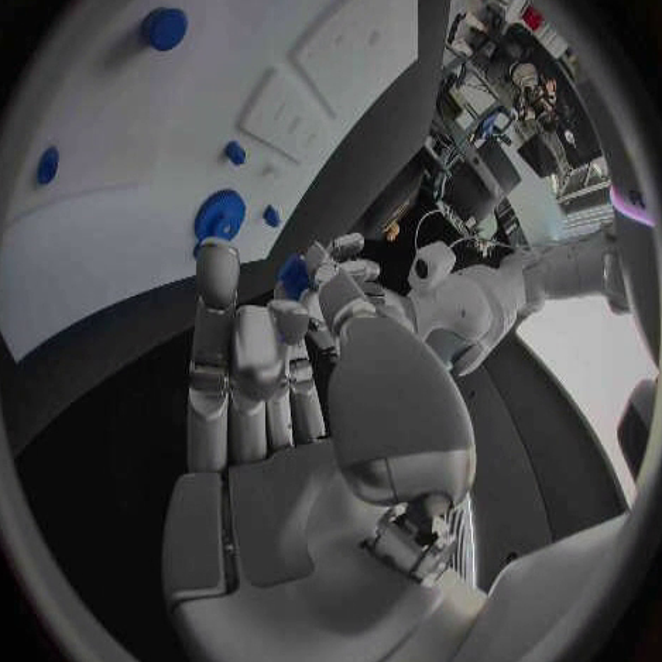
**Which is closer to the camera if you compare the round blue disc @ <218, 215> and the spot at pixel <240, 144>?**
Checking the round blue disc @ <218, 215> against the spot at pixel <240, 144>, the one with less depth is the spot at pixel <240, 144>.

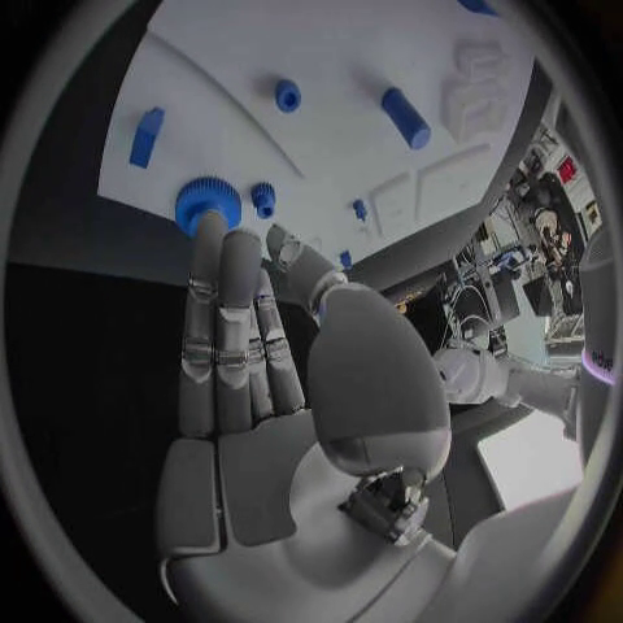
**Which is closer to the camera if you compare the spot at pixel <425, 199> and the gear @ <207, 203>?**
Checking the spot at pixel <425, 199> against the gear @ <207, 203>, the one with less depth is the gear @ <207, 203>.

